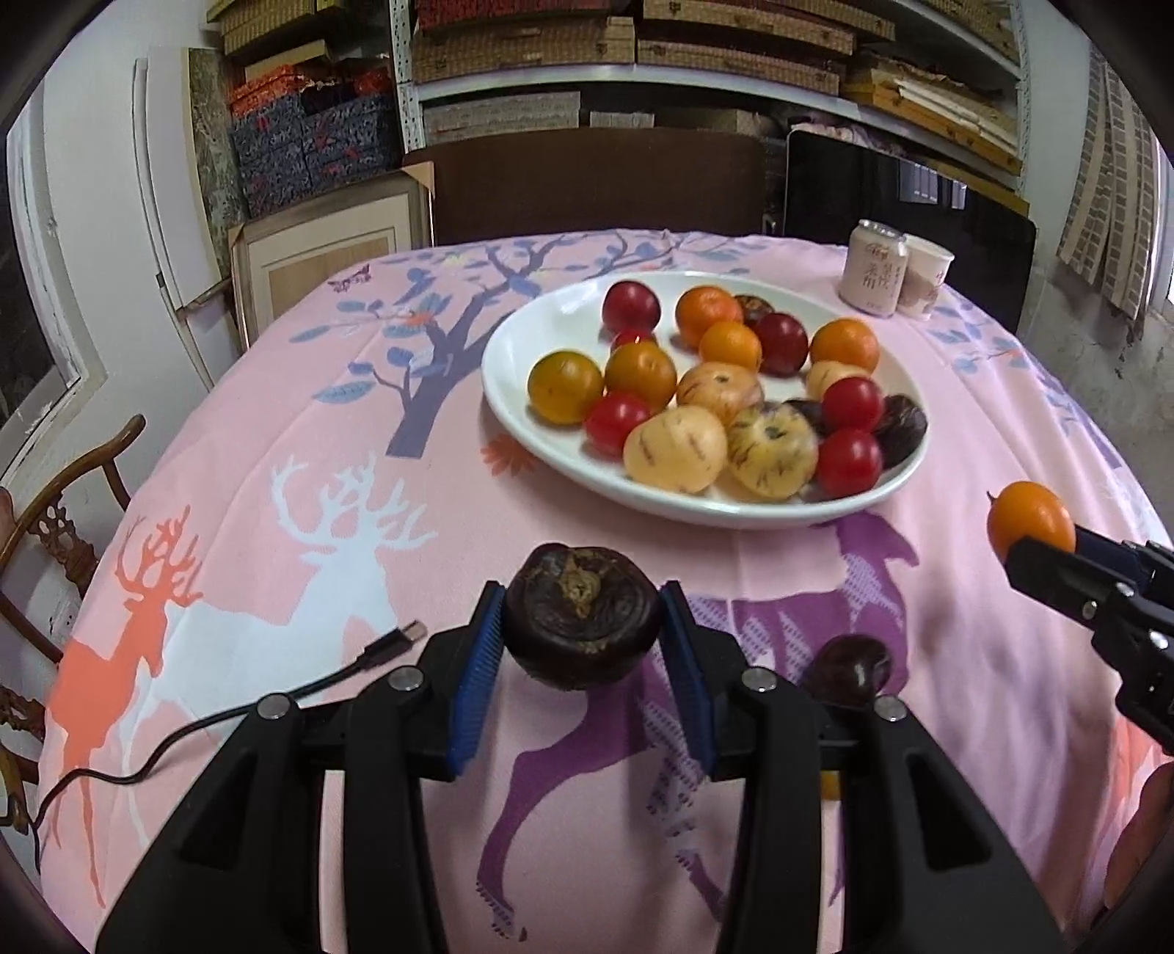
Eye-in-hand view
- Is the sign of range_to(the dark brown wrinkled fruit located at (580,617)) minus range_to(the orange fruit located at (845,339)) positive or negative?
= negative
- Imagine looking back at the camera from the far side of the scene. Would the dark brown wrinkled fruit located at (580,617) be on your left or right compared to the orange fruit located at (845,339)?
= right
- If a radar at the camera scanned the scene, which of the orange fruit located at (845,339) or the dark brown wrinkled fruit located at (580,617) would give the longer echo delay?
= the orange fruit
- Measuring each object's horizontal distance from the right edge of the image, which is farther, the small yellow-orange round fruit located at (564,385) or the orange fruit located at (845,339)?
= the small yellow-orange round fruit
- Plotting raw top-origin pixel (x, y) centers on a standard y-up chart, which point sits nearer the chart's top, the dark brown wrinkled fruit located at (580,617) or the orange fruit located at (845,339)?
= the dark brown wrinkled fruit
